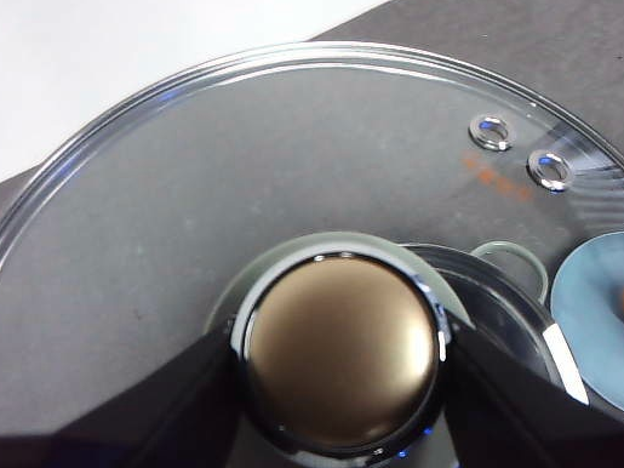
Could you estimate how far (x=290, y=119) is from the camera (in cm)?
65.3

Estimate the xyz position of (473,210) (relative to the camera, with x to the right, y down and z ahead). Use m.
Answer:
(0.180, -0.026, 0.605)

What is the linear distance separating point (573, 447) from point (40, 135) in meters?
0.79

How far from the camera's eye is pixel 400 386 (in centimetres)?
10.2

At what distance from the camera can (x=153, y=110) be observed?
18.1cm

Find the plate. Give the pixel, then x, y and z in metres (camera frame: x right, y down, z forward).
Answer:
(599, 314), at (0.283, 0.080, 0.534)

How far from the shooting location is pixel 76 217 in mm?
666

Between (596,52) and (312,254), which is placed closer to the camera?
(312,254)

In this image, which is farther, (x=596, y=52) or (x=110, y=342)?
(x=596, y=52)

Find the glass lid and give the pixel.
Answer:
(248, 169)

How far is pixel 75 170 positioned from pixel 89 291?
1.565 feet

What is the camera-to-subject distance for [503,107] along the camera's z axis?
182mm

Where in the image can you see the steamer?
(496, 303)

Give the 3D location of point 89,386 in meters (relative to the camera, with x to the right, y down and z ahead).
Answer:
(-0.220, 0.150, 0.564)

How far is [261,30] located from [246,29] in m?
0.02

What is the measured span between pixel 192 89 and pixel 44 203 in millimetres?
58

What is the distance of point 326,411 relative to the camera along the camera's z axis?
0.332ft

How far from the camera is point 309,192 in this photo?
2.111 feet

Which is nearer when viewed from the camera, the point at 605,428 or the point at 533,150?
the point at 605,428

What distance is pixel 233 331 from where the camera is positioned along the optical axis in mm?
117
